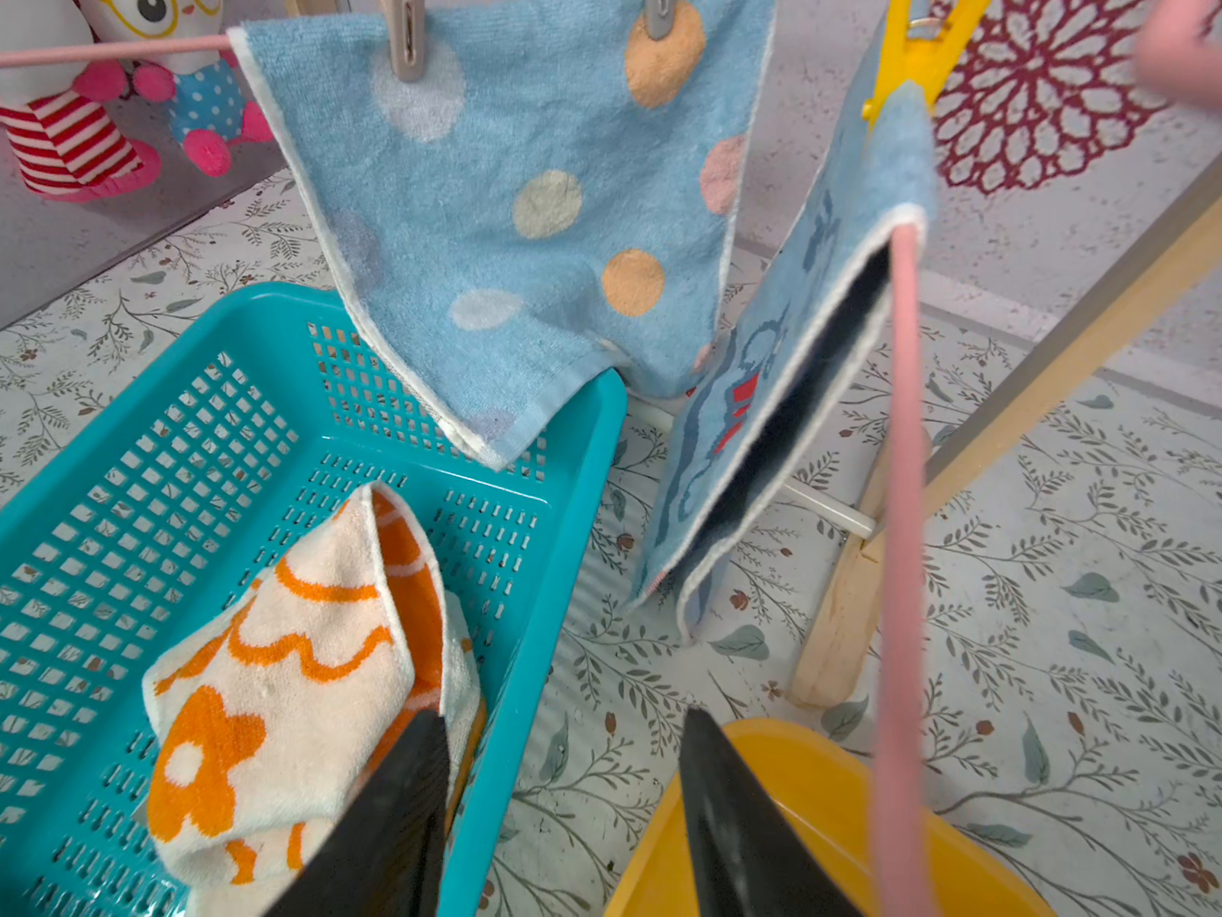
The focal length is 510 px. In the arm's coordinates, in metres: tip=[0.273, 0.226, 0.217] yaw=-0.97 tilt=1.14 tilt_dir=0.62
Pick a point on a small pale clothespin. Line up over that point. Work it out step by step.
Small pale clothespin: pixel (412, 52)
Spot straight below the gripper: (578, 834)
Error right in the image: about -0.064 m
Error up in the image: about 0.235 m
Image right, in the arm's axes = (cos(yaw), sin(yaw)) = (cos(-0.97), sin(-0.97)) = (0.565, -0.825)
Image up, in the arm's axes = (-sin(yaw), cos(yaw)) = (0.825, 0.565)
Move = error right * image right + error up * image up = -0.064 * (0.565, -0.825) + 0.235 * (0.825, 0.565) = (0.158, 0.186) m
New position = tip + move = (0.273, 0.226) + (0.158, 0.186) = (0.431, 0.412) m
Distance to move = sqrt(0.158^2 + 0.186^2) = 0.244 m
Lined up before moving (within 0.02 m)? 0.244 >= 0.02, so no
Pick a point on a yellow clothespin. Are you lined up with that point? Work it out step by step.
Yellow clothespin: pixel (916, 59)
Spot straight below the gripper: (578, 834)
Error right in the image: about 0.099 m
Error up in the image: about 0.150 m
Image right, in the arm's axes = (cos(yaw), sin(yaw)) = (cos(-0.97), sin(-0.97)) = (0.565, -0.825)
Image up, in the arm's axes = (-sin(yaw), cos(yaw)) = (0.825, 0.565)
Move = error right * image right + error up * image up = 0.099 * (0.565, -0.825) + 0.150 * (0.825, 0.565) = (0.180, 0.003) m
New position = tip + move = (0.273, 0.226) + (0.180, 0.003) = (0.453, 0.229) m
Distance to move = sqrt(0.180^2 + 0.003^2) = 0.180 m
Lined up (within 0.02 m)? 0.180 >= 0.02, so no
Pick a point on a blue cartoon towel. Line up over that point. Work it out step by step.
Blue cartoon towel: pixel (518, 192)
Spot straight below the gripper: (578, 834)
Error right in the image: about -0.028 m
Error up in the image: about 0.265 m
Image right, in the arm's axes = (cos(yaw), sin(yaw)) = (cos(-0.97), sin(-0.97)) = (0.565, -0.825)
Image up, in the arm's axes = (-sin(yaw), cos(yaw)) = (0.825, 0.565)
Move = error right * image right + error up * image up = -0.028 * (0.565, -0.825) + 0.265 * (0.825, 0.565) = (0.203, 0.173) m
New position = tip + move = (0.273, 0.226) + (0.203, 0.173) = (0.476, 0.399) m
Distance to move = sqrt(0.203^2 + 0.173^2) = 0.267 m
Lined up before moving (within 0.02 m)? 0.267 >= 0.02, so no
